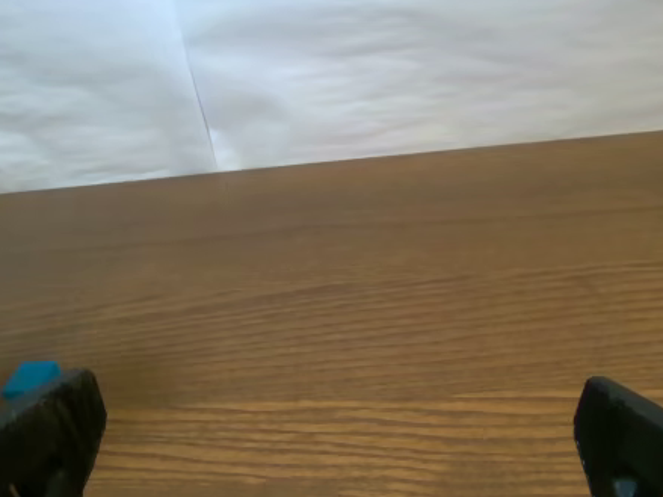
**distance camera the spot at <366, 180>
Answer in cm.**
57.7cm or so.

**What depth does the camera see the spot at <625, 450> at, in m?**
Around 0.081m.

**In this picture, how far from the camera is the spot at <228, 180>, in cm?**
The depth is 63.2cm.

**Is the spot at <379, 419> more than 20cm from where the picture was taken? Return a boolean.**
true

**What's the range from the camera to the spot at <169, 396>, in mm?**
Roughly 340mm.

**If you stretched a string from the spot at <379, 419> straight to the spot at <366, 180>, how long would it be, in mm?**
~332mm

